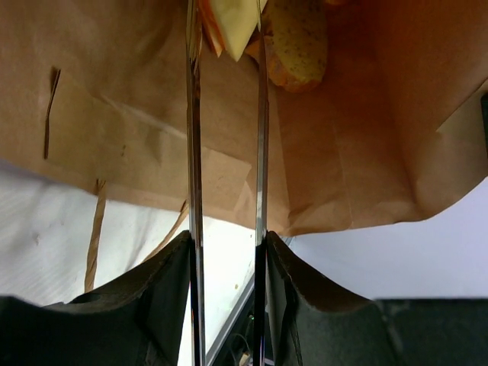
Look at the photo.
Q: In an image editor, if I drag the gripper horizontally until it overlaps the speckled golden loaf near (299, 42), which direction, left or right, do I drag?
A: right
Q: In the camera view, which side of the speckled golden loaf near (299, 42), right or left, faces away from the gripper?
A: right
